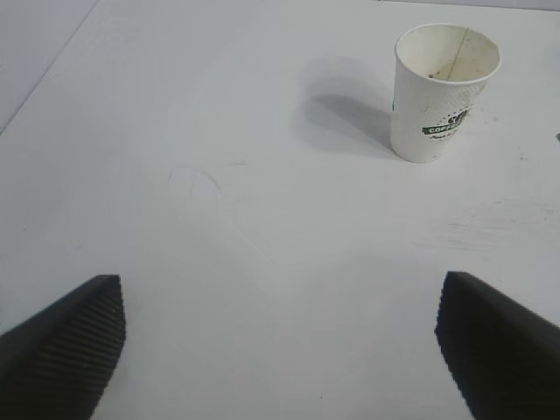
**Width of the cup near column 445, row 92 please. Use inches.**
Approximately 3.0 in.

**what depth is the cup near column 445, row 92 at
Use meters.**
Approximately 0.367 m.

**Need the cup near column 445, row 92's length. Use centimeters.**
Approximately 12.7 cm.

